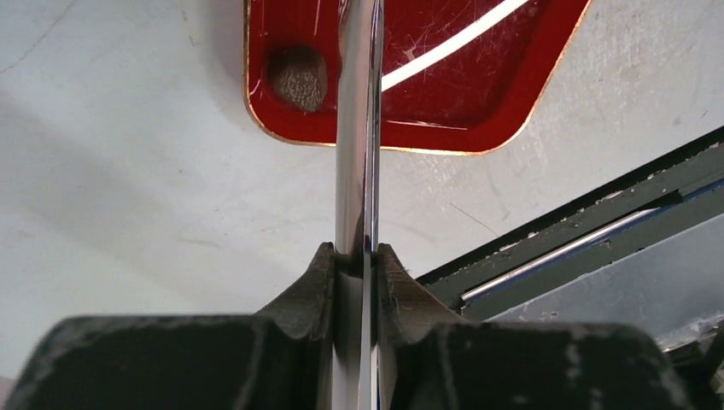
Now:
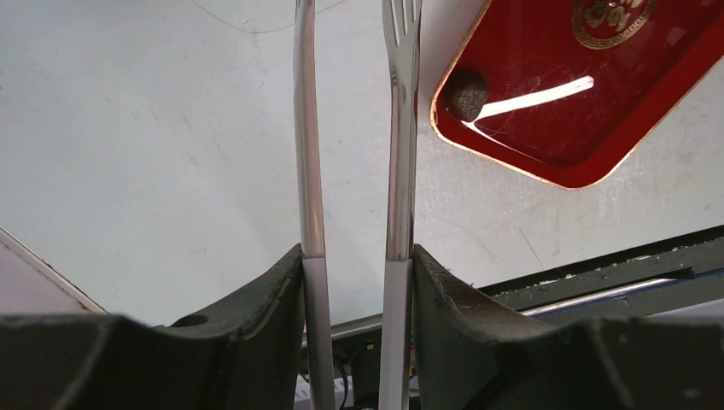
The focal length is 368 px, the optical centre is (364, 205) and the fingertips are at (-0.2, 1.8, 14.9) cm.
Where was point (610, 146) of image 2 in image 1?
[520, 87]
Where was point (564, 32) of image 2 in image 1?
out of view
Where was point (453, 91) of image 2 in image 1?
[272, 83]
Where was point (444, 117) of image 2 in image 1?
[284, 116]
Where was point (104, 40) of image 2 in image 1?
out of view
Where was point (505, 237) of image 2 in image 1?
[435, 215]
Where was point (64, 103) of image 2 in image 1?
out of view
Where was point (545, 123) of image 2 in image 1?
[423, 82]
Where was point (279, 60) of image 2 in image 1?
[42, 102]
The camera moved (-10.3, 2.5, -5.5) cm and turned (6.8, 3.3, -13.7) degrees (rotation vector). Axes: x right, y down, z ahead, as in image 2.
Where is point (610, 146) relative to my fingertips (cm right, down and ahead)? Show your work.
Same point in image 1: (520, 87)
Lens distortion: small
With the camera's turn undone = (520, 87) rotated by (-6.8, -3.3, 13.7) degrees = (509, 171)
Parallax in x = 509 - 610 = -101 px
Pixels from centre = 509 - 364 = 145 px
Depth = (focal length × move right - pixels from centre × move ahead) / parallax = (368 × (-10.3) - 145 × (-5.5)) / (-101) = (-3790.4 - (-797.5)) / (-101) = -2992.9 / (-101) = 29.6 cm
Right of the camera ≈ 20.0 cm
Down from the camera ≈ -4.8 cm
Offset = (right, down, depth) - fingertips = (20.0, -4.8, 29.6) - (-0.2, 1.8, 14.9) = (20.2, -6.6, 14.7) cm
If I closed now, would that point be between the fingertips? no
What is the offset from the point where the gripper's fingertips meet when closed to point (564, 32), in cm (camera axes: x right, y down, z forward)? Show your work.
Same point in image 1: out of view, so can't triangulate
Depth by eye ≈ 24.0 cm
Right of the camera ≈ 13.2 cm
Down from the camera ≈ -11.4 cm
Offset = (right, down, depth) - fingertips = (13.2, -11.4, 24.0) - (-0.2, 1.8, 14.9) = (13.4, -13.2, 9.1) cm
If I closed now, would that point be between the fingertips? no
